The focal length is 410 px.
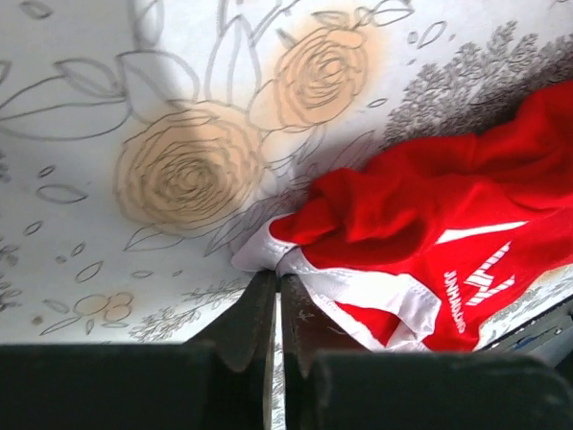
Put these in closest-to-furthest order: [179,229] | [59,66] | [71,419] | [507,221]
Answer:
[71,419] → [59,66] → [179,229] → [507,221]

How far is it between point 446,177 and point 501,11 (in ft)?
0.16

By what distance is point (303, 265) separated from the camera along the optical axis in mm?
137

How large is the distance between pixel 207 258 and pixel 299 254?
0.098 ft

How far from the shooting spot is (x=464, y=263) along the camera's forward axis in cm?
19.0

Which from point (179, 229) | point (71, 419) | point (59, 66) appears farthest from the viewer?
point (179, 229)

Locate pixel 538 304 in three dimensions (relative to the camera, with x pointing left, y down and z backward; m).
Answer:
(-0.235, 0.084, -0.381)

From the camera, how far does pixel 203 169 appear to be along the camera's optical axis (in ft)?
0.35

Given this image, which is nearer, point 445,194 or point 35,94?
point 35,94

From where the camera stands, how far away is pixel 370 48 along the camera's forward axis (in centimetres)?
10.5

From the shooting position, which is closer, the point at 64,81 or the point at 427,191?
the point at 64,81

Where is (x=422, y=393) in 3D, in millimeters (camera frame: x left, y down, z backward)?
(-11, 14, -31)

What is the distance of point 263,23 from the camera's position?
0.290 ft

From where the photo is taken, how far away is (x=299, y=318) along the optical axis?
0.09 meters

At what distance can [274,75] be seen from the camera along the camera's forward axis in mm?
98

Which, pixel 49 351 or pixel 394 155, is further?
pixel 394 155

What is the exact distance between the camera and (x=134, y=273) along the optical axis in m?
0.12

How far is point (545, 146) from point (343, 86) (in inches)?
3.14

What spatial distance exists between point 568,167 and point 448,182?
0.04 m

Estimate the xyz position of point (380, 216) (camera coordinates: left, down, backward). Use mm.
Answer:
(-28, 1, -124)

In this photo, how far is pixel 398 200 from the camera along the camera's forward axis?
0.12 metres

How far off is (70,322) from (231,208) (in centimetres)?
5.9

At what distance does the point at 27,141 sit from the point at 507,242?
19.3 centimetres
